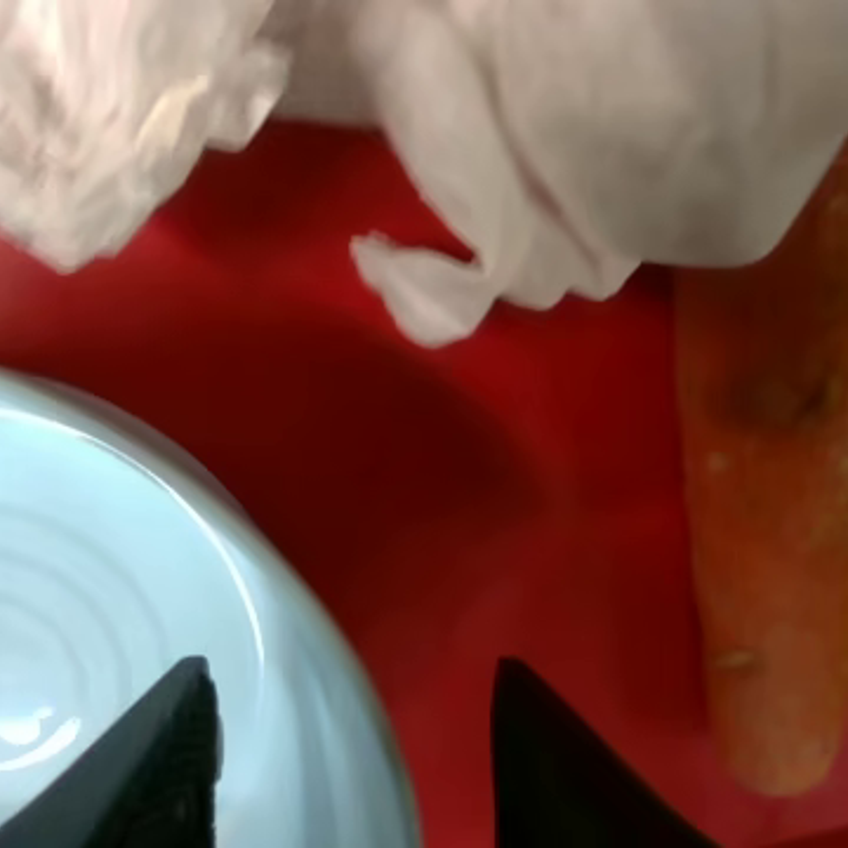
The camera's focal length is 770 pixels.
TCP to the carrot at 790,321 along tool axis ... 1.5 centimeters
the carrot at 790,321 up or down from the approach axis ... Up
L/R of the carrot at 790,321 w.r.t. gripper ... Right
